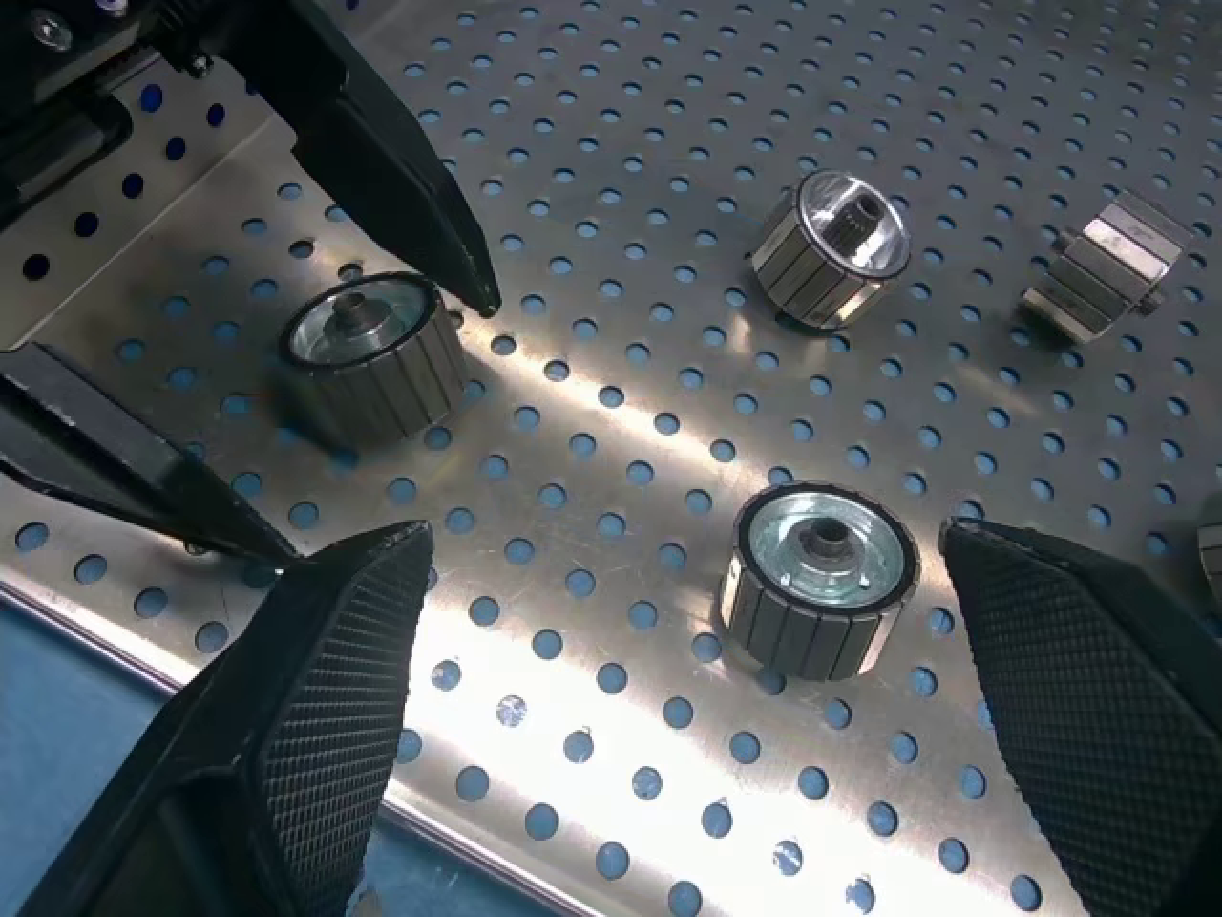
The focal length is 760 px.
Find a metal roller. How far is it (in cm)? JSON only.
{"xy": [825, 568], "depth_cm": 15.2}
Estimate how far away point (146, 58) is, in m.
0.137
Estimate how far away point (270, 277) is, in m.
0.203
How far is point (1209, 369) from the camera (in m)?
0.232
